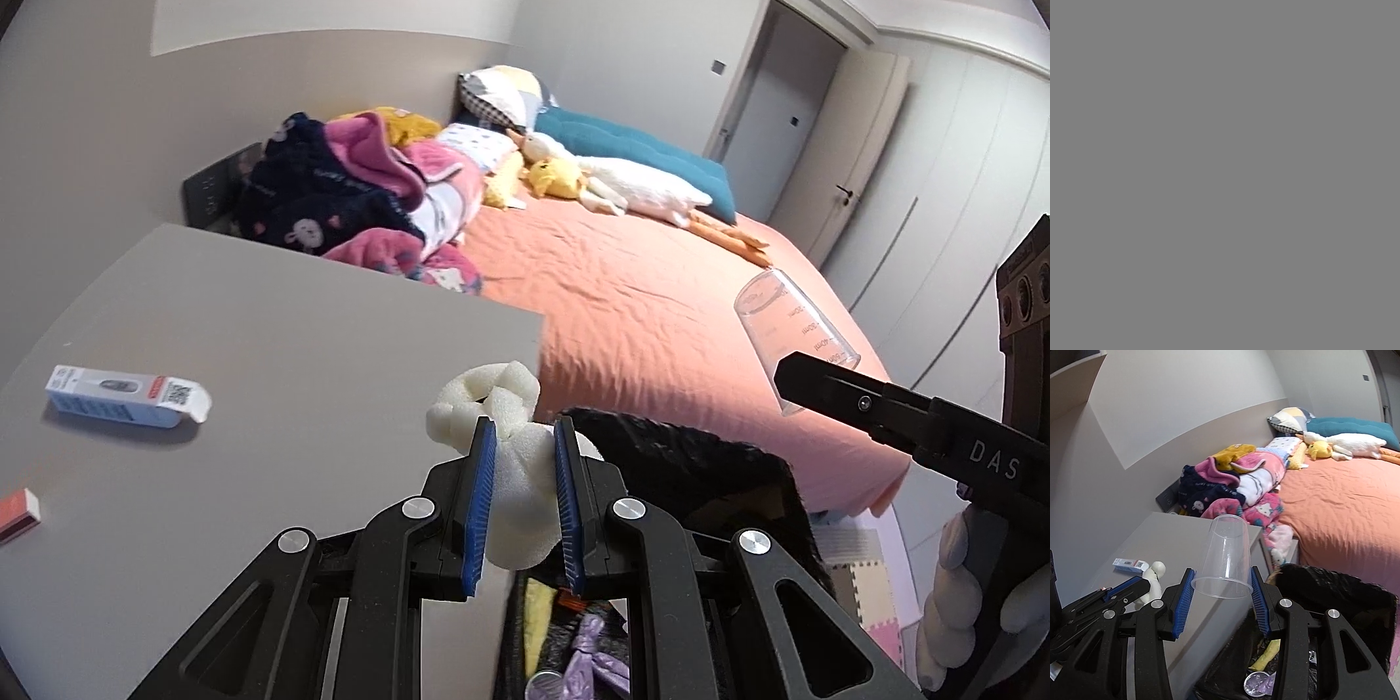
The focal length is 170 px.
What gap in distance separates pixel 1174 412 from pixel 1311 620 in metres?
0.88

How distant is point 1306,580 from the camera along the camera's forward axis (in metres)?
0.33

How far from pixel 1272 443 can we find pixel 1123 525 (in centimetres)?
136.0

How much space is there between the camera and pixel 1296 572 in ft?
1.13

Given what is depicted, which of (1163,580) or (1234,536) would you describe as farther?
(1163,580)

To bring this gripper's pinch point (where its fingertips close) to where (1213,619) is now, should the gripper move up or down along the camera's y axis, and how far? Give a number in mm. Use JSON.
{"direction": "down", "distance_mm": 127}

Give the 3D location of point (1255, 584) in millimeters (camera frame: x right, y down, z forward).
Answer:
(19, 37, 99)

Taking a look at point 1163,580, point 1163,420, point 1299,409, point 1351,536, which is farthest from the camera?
point 1299,409

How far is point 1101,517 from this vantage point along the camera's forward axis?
480mm

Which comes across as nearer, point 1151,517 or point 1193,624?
point 1193,624

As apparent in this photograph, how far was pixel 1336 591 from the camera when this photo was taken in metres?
0.28

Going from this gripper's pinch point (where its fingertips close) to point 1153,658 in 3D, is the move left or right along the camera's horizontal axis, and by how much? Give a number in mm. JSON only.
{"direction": "left", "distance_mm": 25}

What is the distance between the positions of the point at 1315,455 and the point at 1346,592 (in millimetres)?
1113

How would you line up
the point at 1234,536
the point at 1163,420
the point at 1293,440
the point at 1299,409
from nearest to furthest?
the point at 1234,536 < the point at 1163,420 < the point at 1293,440 < the point at 1299,409

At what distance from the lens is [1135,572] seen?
395mm

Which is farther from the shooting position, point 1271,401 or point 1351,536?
point 1271,401

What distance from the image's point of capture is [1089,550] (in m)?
0.45

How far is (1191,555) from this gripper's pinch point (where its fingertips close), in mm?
256

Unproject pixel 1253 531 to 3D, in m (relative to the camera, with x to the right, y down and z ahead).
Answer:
(0.061, 0.015, 0.354)

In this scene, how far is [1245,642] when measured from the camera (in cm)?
30.4

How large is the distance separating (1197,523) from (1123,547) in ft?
1.04

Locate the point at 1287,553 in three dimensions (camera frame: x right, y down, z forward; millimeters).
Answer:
(250, 114, 627)

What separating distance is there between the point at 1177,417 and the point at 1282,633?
0.87m

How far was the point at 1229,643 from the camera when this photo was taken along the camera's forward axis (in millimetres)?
269

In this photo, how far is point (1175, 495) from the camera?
0.73 m

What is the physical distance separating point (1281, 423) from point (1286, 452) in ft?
1.76

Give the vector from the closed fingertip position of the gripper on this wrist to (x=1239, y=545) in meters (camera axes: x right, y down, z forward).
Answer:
(0.012, -0.027, -0.006)
